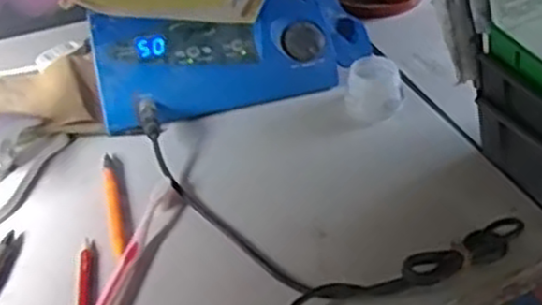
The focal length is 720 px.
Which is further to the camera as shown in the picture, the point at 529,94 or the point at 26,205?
the point at 26,205

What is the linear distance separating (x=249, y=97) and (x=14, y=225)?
227 millimetres

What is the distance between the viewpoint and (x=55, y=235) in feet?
1.90

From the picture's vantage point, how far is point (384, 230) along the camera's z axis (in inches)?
21.45

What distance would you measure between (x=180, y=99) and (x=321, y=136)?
0.13 meters

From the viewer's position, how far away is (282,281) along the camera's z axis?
0.51 metres

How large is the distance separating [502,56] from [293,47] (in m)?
0.22

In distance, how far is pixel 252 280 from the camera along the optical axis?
508mm

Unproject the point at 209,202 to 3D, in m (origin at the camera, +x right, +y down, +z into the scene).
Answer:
(-0.048, 0.039, 0.600)

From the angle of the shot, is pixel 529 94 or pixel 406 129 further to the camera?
pixel 406 129

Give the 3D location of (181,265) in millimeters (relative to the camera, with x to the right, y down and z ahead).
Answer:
(-62, 78, 534)

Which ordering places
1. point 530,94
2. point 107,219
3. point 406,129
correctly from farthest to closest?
point 406,129, point 107,219, point 530,94

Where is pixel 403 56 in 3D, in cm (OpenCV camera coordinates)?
(13.9, -10.0, 73.7)

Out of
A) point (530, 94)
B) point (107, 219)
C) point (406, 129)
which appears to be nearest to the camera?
point (530, 94)

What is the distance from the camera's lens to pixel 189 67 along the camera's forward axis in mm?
664

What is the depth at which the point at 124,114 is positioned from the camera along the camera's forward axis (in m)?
0.65

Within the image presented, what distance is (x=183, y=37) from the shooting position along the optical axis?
2.175ft

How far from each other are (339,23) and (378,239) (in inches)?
10.66

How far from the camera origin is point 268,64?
67.4cm

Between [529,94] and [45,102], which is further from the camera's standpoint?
[45,102]

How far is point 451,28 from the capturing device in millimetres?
553

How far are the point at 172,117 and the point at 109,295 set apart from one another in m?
0.21

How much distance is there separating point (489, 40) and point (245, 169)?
0.23m
